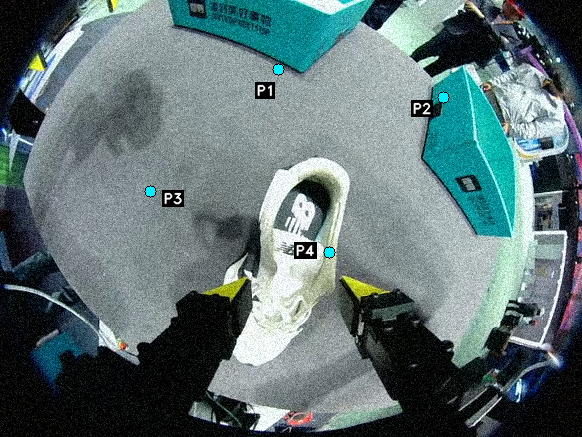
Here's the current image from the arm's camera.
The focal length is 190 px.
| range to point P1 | 27.7 cm |
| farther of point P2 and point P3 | point P2 |
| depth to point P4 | 19.1 cm |
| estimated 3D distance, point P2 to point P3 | 64.5 cm |
